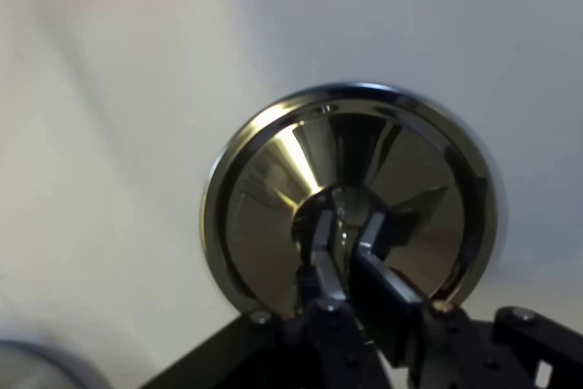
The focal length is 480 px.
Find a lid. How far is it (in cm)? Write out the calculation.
Pixel: (352, 148)
Edges: (202, 209), (492, 185)
Size in the image = sqrt((492 - 202)**2 + (209 - 185)**2) = 291 px
True size ~ 9.8 cm
Depth = focal length * true size / size in the image = 480 * 9.8 / 291 = 16.2 cm
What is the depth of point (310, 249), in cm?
16.8
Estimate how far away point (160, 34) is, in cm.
15.3
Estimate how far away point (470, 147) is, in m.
0.15
